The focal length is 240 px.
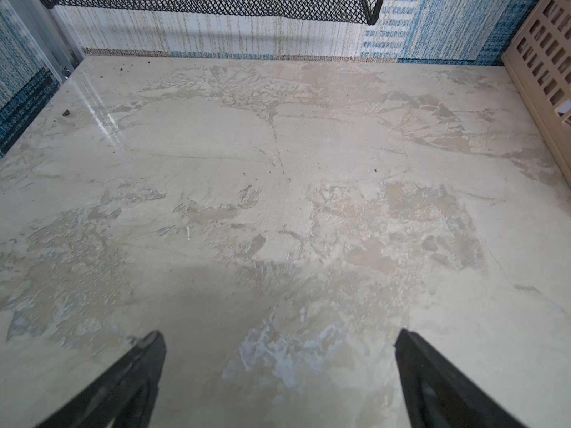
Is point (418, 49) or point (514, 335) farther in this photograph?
point (418, 49)

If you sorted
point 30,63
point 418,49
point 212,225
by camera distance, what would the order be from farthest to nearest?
point 418,49, point 30,63, point 212,225

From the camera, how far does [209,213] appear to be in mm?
200

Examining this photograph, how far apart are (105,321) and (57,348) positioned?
0.086ft

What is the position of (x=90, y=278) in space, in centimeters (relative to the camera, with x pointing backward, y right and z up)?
(-16.7, -13.5, -4.2)

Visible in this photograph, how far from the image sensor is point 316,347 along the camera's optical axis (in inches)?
5.95

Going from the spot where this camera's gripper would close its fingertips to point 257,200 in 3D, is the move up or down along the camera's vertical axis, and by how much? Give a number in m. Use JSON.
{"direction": "up", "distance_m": 0.059}

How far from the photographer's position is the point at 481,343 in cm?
15.7

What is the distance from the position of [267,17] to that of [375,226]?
30.5 cm

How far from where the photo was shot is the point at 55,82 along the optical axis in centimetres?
32.9

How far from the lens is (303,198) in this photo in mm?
212

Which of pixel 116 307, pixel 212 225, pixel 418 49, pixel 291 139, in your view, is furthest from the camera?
pixel 418 49

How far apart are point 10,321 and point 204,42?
0.358 meters

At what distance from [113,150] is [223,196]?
0.123m

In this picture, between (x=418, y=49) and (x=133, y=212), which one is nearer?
(x=133, y=212)

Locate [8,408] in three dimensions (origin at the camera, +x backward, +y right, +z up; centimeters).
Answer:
(-12.9, -14.7, -9.7)

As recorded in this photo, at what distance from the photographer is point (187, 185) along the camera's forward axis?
8.42 inches

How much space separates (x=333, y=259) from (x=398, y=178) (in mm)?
108

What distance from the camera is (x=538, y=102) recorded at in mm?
284

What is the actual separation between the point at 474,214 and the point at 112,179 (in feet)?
1.059

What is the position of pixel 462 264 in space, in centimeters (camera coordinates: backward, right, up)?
(-18.6, 13.7, -3.6)

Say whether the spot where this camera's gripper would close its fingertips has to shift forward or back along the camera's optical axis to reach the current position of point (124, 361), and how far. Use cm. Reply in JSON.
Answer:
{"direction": "back", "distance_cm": 2.0}

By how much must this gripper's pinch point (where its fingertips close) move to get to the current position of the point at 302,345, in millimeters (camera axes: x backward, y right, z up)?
(-55, 10, -29)

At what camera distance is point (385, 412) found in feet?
0.446

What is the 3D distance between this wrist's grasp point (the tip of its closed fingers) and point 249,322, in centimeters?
6.7

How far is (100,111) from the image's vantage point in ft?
0.862

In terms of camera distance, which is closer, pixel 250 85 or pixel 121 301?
pixel 121 301
